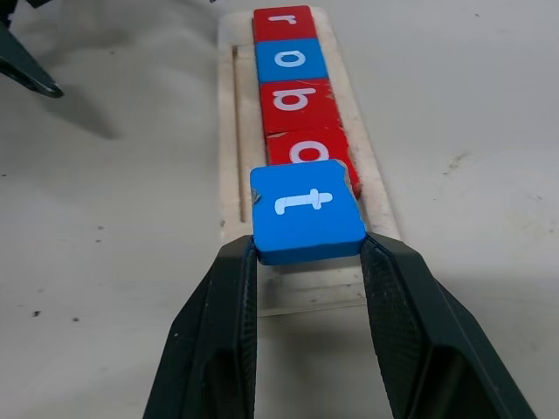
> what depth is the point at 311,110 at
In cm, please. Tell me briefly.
The depth is 14.2 centimeters.
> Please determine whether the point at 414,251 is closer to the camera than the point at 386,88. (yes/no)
Yes
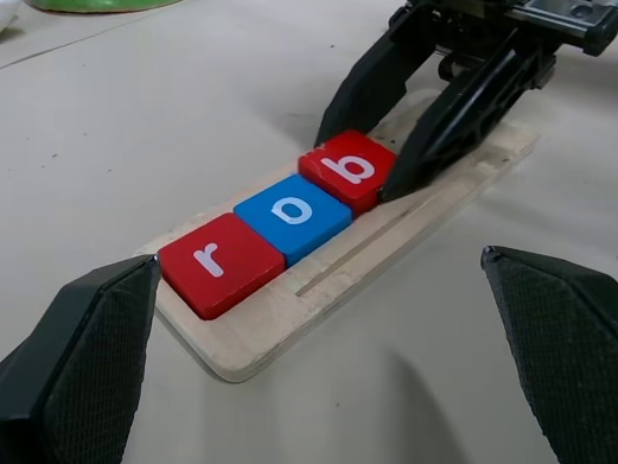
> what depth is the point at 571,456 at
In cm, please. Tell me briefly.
The depth is 7.5 centimeters.
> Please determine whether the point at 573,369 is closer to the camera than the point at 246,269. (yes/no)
Yes
